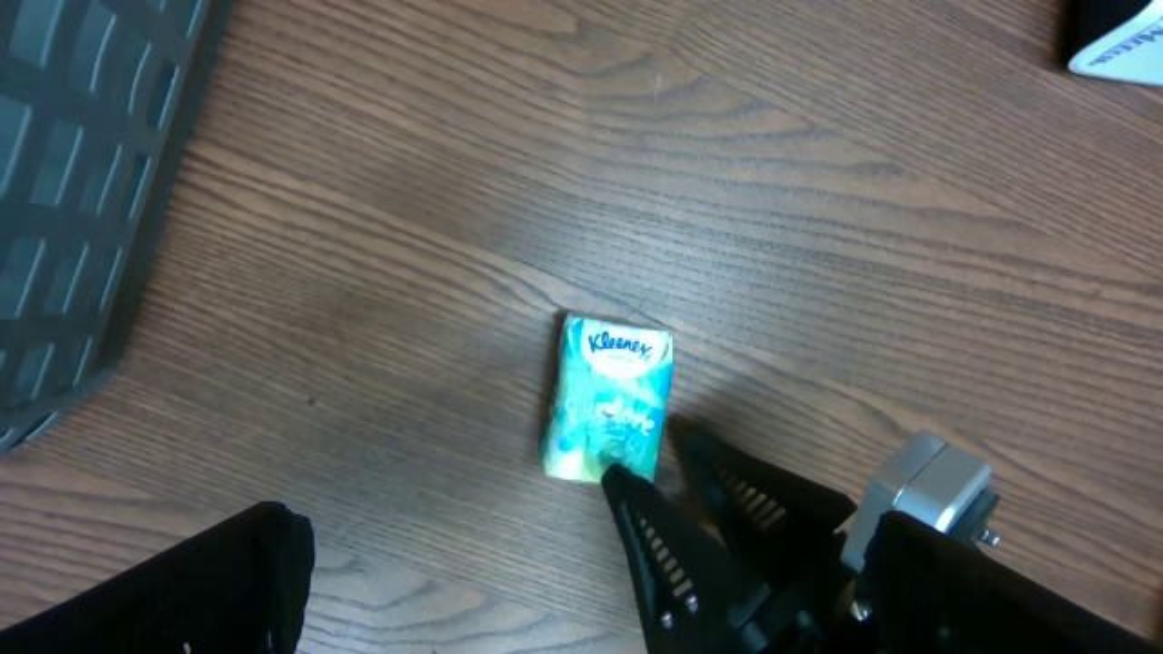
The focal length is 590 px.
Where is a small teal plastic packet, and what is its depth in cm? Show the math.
Location: (607, 418)
Edges: (597, 480), (622, 324)
Span in pixels = √((622 − 597)² + (480 − 324)²) = 158 px
Actual span ≈ 7.3 cm
Depth = focal length × actual span / span in pixels = 590 × 7.3 / 158 = 27.3 cm
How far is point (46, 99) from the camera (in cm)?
16.1
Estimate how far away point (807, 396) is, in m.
0.312
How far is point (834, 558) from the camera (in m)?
0.217
